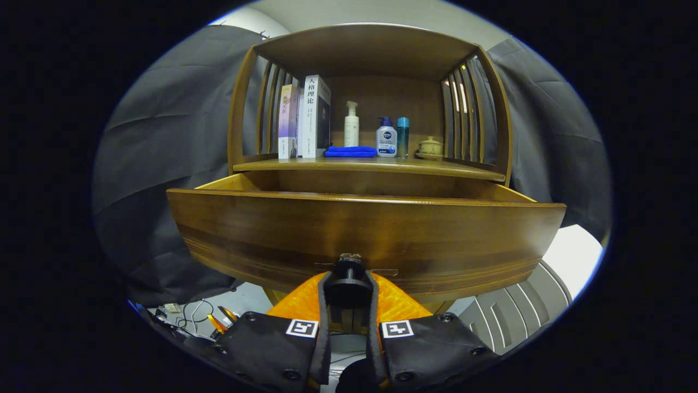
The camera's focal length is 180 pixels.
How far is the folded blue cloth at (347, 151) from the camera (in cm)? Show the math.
True size: about 13.3 cm
Opposite edges: (325, 151), (377, 151)
Apparent size = 377 - 325 = 52 px
Depth = focal length * true size / apparent size = 180 * 13.3 / 52 = 46.0 cm
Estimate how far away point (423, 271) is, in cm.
14.8
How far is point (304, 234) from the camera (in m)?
0.144
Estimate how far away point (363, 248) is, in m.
0.144
